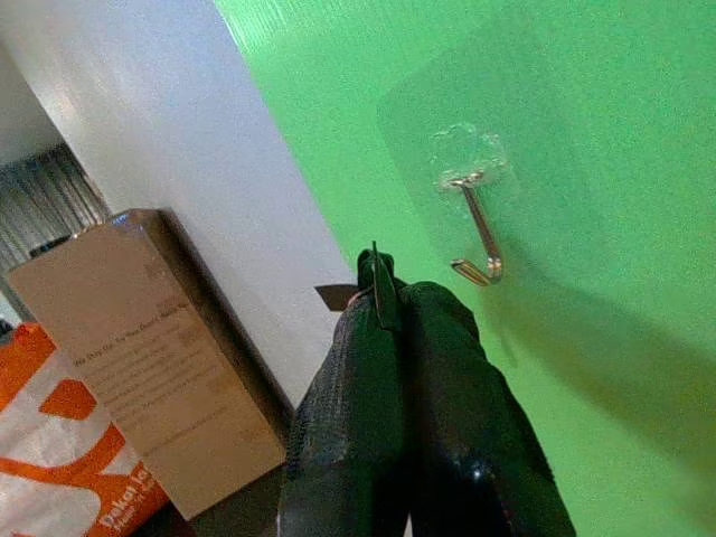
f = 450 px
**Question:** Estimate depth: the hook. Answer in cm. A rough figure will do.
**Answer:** 11

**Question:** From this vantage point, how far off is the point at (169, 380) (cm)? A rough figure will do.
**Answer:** 57

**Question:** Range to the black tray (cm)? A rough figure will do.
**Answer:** No black tray visible

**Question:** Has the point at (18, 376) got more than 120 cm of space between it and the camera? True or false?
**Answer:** False

